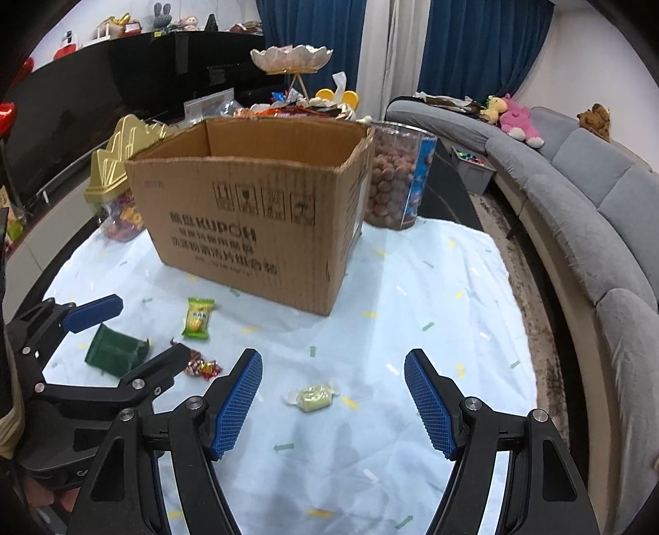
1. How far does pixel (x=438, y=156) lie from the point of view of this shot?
0.642 meters
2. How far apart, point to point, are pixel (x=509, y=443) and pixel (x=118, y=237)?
0.503 meters
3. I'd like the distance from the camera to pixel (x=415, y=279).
0.286 meters
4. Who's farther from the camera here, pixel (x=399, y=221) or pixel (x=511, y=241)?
pixel (x=511, y=241)
